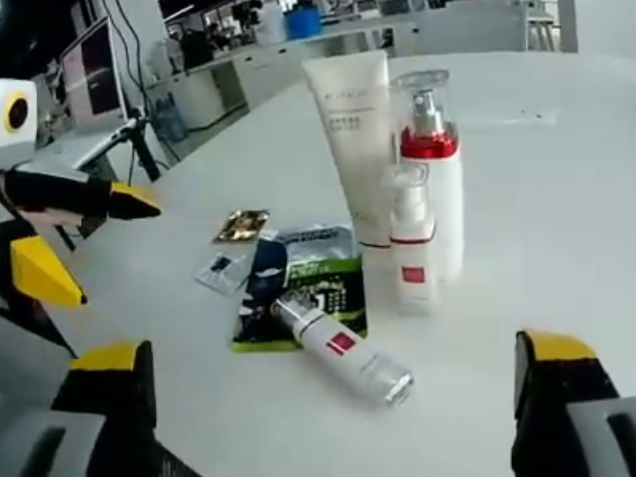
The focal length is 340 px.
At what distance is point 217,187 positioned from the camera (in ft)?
1.752

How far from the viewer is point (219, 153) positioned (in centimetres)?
66.8

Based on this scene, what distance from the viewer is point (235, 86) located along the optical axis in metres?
3.413

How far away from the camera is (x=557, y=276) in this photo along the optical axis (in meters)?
0.227

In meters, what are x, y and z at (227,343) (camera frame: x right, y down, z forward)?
(-0.080, 0.095, 0.280)

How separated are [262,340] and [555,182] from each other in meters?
0.353

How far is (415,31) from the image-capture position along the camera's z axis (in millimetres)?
1897

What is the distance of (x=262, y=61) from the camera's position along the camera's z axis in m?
2.617

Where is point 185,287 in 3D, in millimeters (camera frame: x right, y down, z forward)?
(-148, 59, 355)

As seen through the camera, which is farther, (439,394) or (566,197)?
(566,197)

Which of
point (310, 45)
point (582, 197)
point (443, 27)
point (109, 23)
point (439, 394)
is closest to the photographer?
point (439, 394)

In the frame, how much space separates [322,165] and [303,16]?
2.606m

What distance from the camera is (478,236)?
293mm

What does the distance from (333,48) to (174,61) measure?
1888 mm

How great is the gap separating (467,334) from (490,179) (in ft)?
0.702

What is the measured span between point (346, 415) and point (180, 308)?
21.0 cm

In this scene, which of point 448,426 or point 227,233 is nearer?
point 448,426

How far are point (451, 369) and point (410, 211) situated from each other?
11.5 cm

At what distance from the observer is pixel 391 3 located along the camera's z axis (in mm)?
2829

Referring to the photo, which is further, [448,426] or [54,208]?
[54,208]

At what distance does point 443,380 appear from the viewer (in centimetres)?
20.2

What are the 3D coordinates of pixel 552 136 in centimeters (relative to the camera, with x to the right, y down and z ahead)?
(34.0, -13.7, 38.3)

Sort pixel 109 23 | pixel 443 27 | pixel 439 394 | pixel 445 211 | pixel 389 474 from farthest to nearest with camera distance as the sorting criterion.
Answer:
pixel 443 27 → pixel 109 23 → pixel 445 211 → pixel 439 394 → pixel 389 474
